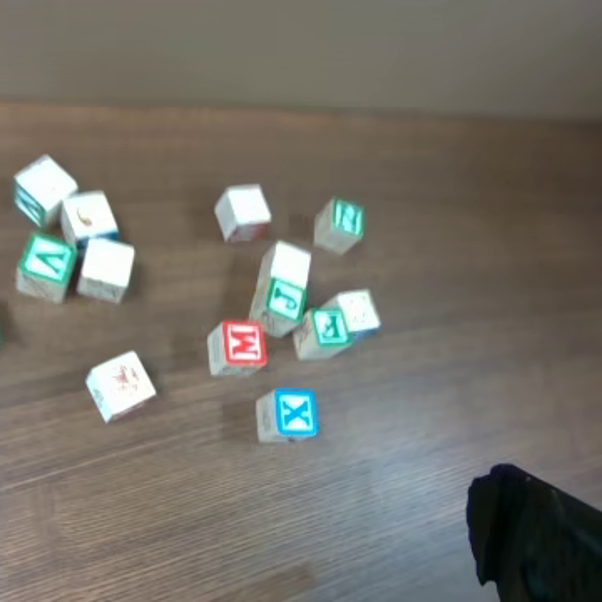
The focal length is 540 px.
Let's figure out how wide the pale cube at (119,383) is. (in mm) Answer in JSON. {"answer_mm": 34}
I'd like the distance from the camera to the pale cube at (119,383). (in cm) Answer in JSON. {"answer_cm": 32.8}
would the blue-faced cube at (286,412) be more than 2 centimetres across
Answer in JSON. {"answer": true}
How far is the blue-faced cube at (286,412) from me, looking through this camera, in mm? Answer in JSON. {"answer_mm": 358}
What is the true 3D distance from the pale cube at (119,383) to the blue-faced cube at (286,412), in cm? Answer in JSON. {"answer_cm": 11.1}
